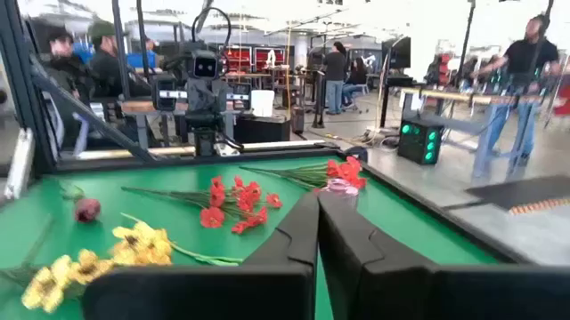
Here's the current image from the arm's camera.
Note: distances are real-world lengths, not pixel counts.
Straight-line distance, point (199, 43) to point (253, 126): 85.8 in.
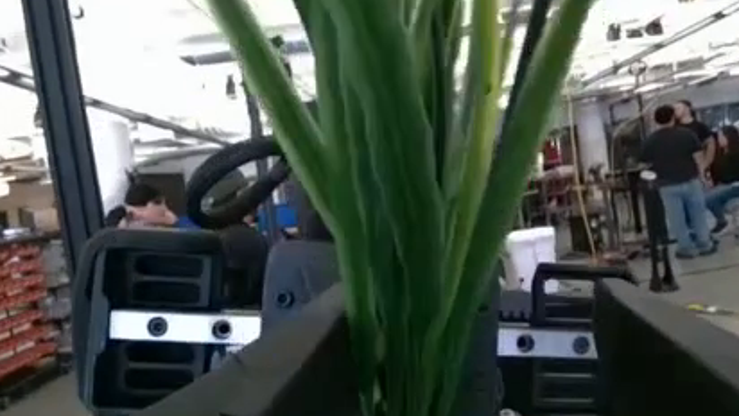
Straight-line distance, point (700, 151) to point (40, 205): 208.1 in.
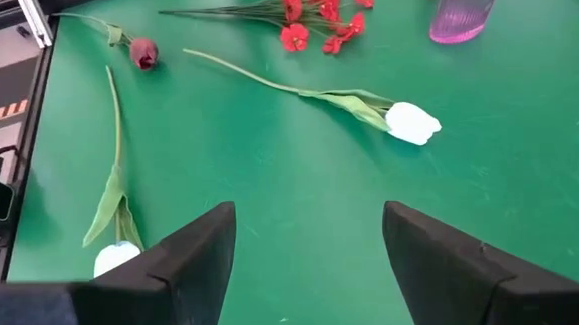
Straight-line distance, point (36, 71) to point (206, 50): 10.9 in.
